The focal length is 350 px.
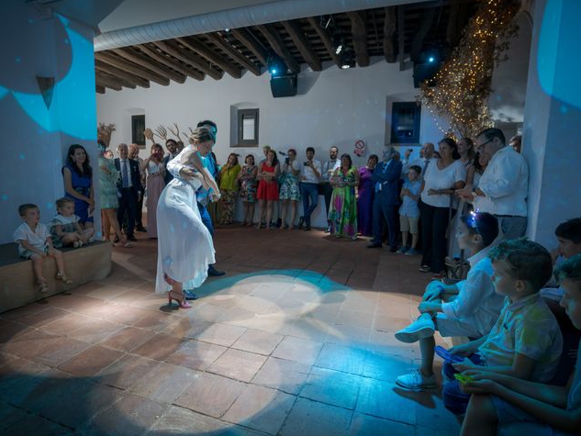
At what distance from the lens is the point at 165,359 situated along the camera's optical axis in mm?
2296

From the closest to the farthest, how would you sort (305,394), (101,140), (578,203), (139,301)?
(305,394)
(578,203)
(139,301)
(101,140)

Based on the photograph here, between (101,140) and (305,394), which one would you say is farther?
(101,140)

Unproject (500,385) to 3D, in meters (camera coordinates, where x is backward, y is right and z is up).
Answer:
(-1.19, 0.71, -0.56)

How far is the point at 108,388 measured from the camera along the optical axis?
1990 mm

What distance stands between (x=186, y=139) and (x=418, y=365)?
26.6 feet

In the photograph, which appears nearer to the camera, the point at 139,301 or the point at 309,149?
the point at 139,301

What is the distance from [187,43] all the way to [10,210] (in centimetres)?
411

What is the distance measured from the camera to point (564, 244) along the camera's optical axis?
1.91m

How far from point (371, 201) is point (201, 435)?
537cm

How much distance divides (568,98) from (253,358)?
8.81 ft

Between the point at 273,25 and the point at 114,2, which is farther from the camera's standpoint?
the point at 273,25

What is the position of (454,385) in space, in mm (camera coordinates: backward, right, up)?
(-1475, 687, -698)

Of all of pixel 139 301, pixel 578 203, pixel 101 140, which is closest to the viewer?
pixel 578 203

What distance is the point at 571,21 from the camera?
2.26 metres

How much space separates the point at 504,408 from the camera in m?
1.15

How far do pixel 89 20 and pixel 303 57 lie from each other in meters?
3.99

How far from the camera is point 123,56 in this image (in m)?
6.88

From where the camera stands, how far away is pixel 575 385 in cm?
110

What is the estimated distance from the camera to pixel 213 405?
1.87 metres

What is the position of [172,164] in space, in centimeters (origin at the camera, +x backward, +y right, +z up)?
(-303, -102, 46)

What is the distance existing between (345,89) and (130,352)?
656 centimetres

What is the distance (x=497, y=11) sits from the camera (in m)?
4.26
